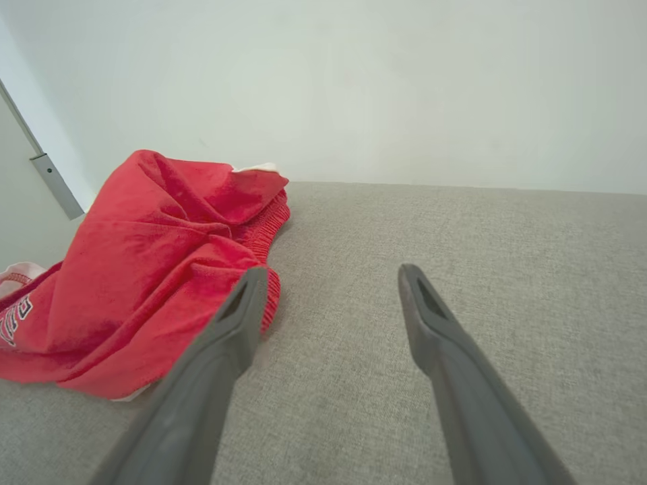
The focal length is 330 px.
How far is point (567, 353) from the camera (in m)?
0.163
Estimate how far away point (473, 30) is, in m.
0.408
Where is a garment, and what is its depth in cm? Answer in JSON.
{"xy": [88, 325], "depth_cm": 18.6}
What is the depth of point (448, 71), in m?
0.444
